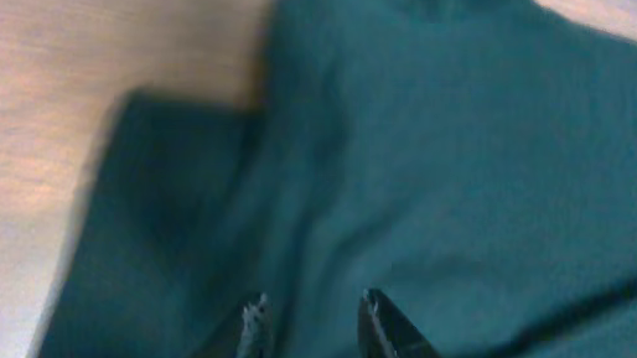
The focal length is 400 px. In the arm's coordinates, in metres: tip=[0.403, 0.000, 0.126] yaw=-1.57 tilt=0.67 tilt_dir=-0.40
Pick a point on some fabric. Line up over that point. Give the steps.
Fabric: at (462, 169)
Where the gripper would land: (239, 263)
Gap right in the image ≈ 0.148 m
Gap up in the image ≈ 0.060 m
Image right, in the arm's axes = (cos(yaw), sin(yaw)) = (cos(-1.57), sin(-1.57)) = (0.001, -1.000)
Image up, in the arm's axes = (-sin(yaw), cos(yaw)) = (1.000, 0.001)
Move = gap right · image right + gap up · image up = 0.148 · (0.001, -1.000) + 0.060 · (1.000, 0.001) = (0.060, -0.148) m
Goal = tip + move = (0.403, 0.000) + (0.060, -0.148) = (0.463, -0.148) m
Distance to move = √(0.060² + (-0.148)²) = 0.160 m
Lined up already (within 0.02 m)? 0.160 ≥ 0.02, so no
